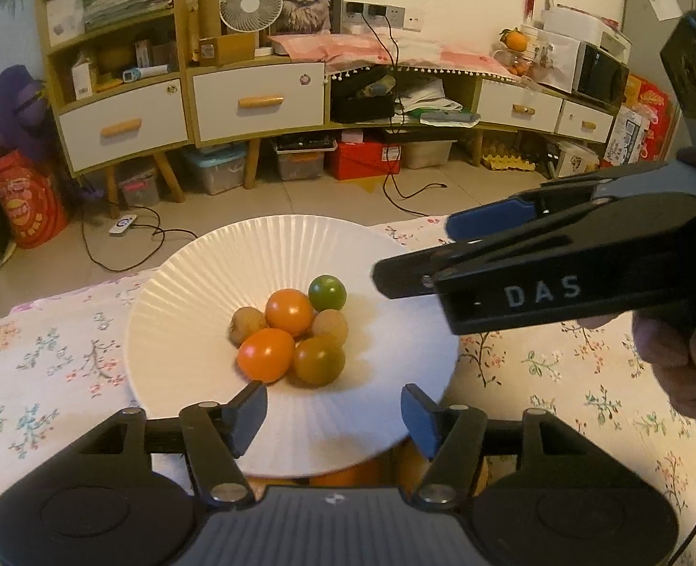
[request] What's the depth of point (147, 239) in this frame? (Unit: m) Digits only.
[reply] 0.84
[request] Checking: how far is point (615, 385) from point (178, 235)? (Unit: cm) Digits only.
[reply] 95
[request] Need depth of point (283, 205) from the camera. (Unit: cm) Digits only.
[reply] 98
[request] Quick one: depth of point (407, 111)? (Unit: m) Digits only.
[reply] 1.01
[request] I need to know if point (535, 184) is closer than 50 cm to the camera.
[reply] No.
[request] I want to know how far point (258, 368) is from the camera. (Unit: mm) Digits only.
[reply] 199
